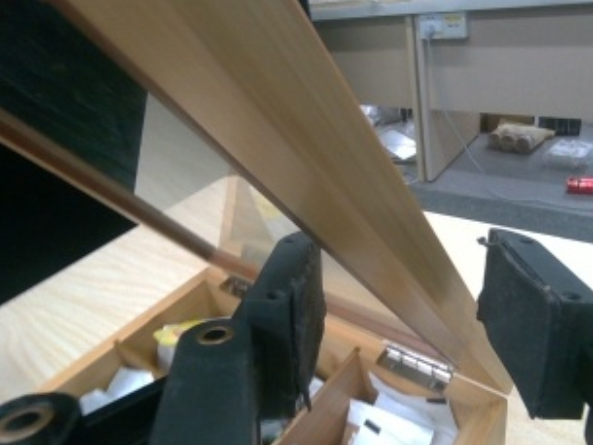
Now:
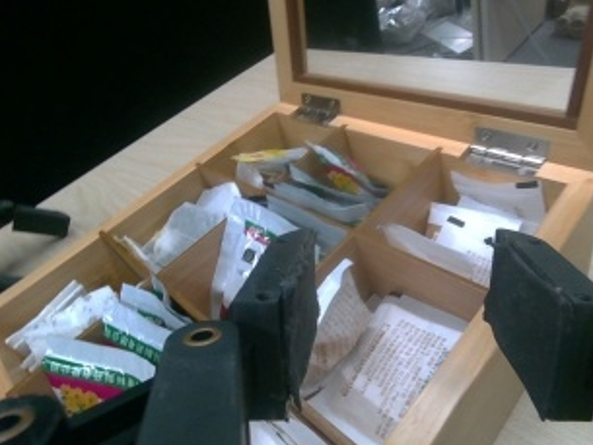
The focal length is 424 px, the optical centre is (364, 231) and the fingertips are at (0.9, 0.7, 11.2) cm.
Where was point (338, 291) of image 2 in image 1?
out of view
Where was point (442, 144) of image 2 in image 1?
[360, 342]
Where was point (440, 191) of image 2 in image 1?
[360, 388]
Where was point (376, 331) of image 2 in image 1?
out of view
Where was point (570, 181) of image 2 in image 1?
[475, 404]
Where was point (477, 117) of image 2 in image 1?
[386, 328]
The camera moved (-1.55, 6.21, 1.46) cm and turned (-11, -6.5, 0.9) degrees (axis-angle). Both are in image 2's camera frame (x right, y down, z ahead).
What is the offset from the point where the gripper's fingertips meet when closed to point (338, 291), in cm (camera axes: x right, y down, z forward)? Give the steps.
Same point in image 1: out of view, so can't triangulate
Depth by eye ≈ 16.4 cm
Right of the camera = (x − centre x) × depth / focal length = (338 − 364) × 16.4 / 424 = -1.0 cm
Down from the camera = (y − centre y) × depth / focal length = (291 − 231) × 16.4 / 424 = 2.3 cm
Offset = (right, down, depth) − fingertips = (-1.0, 2.3, 16.4) − (0.9, 0.7, 11.2) = (-1.9, 1.6, 5.2) cm
Would the fingertips close on that exact spot? no
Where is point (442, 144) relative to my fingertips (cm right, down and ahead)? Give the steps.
Same point in image 1: (360, 342)
Lens distortion: small
Corrected for the turn = (360, 342) rotated by (11, 6.5, -0.9) degrees = (409, 258)
Disparity in y = 258 − 144 = 114 px
Pixels from centre = 258 − 231 = 27 px
Depth = (focal length × move down − pixels from centre × move ahead) / disparity = (424 × 6.21 − 27 × 1.46) / 114 = (2633.04 − 39.42) / 114 = 2593.62 / 114 = 22.8 cm
Right of the camera = (x − centre x) × depth / focal length = (442 − 364) × 22.8 / 424 = 4.2 cm
Down from the camera = (y − centre y) × depth / focal length = (144 − 231) × 22.8 / 424 = -4.7 cm
Offset = (right, down, depth) − fingertips = (4.2, -4.7, 22.8) − (0.9, 0.7, 11.2) = (3.3, -5.4, 11.6) cm
Would the fingertips close on that exact spot? no
